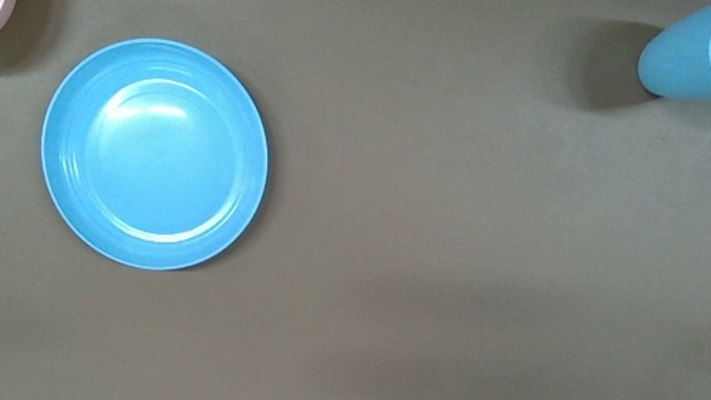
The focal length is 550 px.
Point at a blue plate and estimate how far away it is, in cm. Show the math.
Pixel: (155, 148)
Edges: (154, 40), (154, 268)
Size in the image = 268 − 40 = 228 px
Real size ≈ 19.9 cm
Distance from the camera = focal length × real size ÷ size in the image = 550 × 19.9 ÷ 228 = 48.0 cm
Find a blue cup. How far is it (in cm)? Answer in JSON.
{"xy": [696, 59], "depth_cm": 40.9}
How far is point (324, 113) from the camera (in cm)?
49.8
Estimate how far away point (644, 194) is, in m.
0.516
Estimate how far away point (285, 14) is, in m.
0.480
